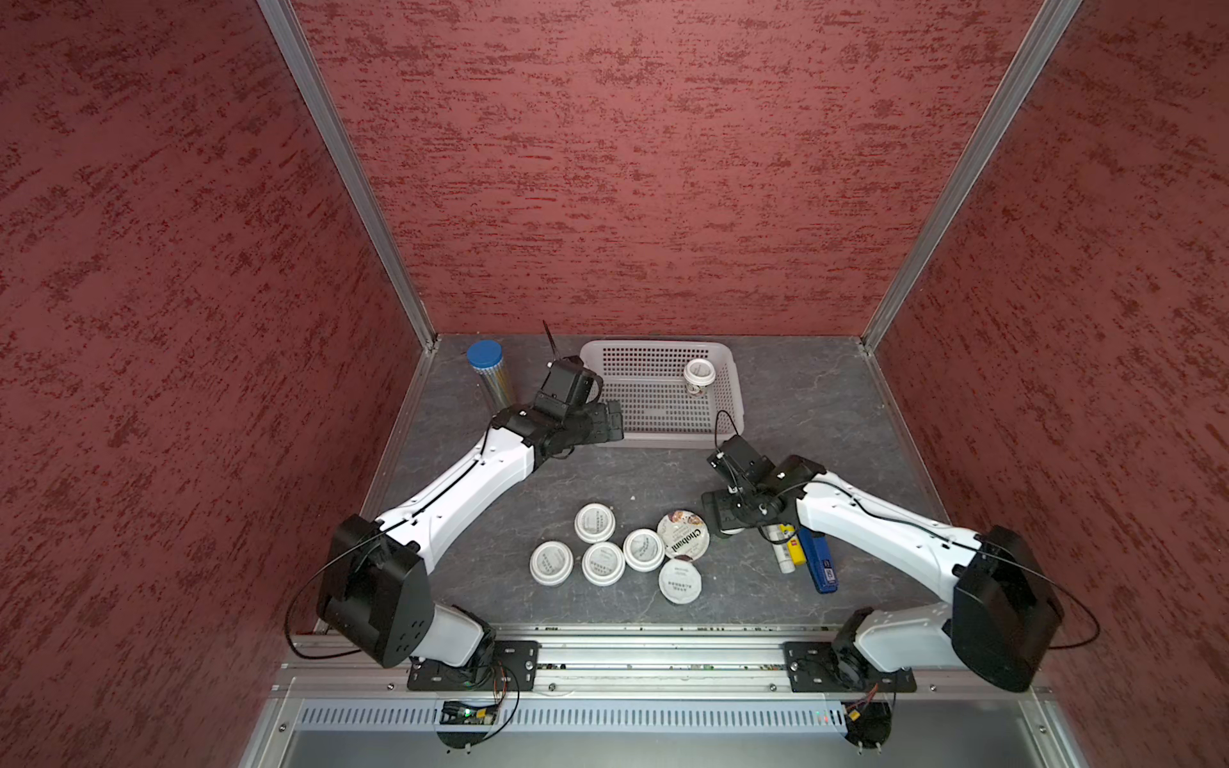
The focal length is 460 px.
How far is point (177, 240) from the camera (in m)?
0.572
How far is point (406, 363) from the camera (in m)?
1.172
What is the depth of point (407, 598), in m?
0.421
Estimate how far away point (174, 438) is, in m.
0.573
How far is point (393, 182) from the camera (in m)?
0.942
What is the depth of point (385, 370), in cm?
107.0
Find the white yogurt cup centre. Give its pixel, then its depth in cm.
(644, 549), 82.0 cm
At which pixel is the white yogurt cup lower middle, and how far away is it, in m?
(603, 563), 0.800 m
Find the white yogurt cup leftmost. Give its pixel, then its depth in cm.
(552, 563), 80.1 cm
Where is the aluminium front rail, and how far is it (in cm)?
(575, 665), 76.9 cm
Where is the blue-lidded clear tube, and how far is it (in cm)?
(486, 356), 91.1 cm
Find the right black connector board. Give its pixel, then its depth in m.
(873, 722), 0.696 m
